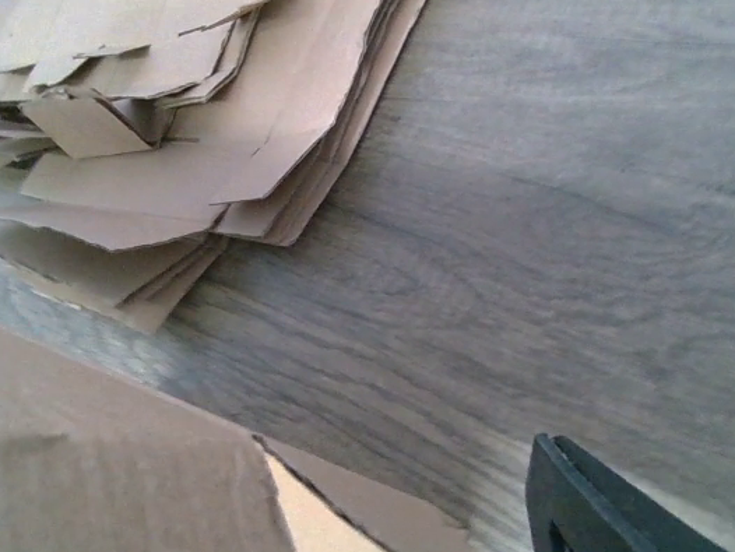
closer one? the surface at x=105, y=327 / the surface at x=707, y=211
A) the surface at x=105, y=327
B) the surface at x=707, y=211
=> B) the surface at x=707, y=211
closer one? the surface at x=134, y=234 / the surface at x=646, y=331
A) the surface at x=134, y=234
B) the surface at x=646, y=331
=> B) the surface at x=646, y=331
closer one? the surface at x=573, y=273 / the surface at x=299, y=141
A) the surface at x=573, y=273
B) the surface at x=299, y=141
=> A) the surface at x=573, y=273
Would you say the surface at x=271, y=129 sits under 70 cm away from the camera?
A) Yes
B) No
=> A) Yes
Distance, the surface at x=105, y=327 to the surface at x=271, y=129?
A) 16 cm
B) 7 cm
=> A) 16 cm
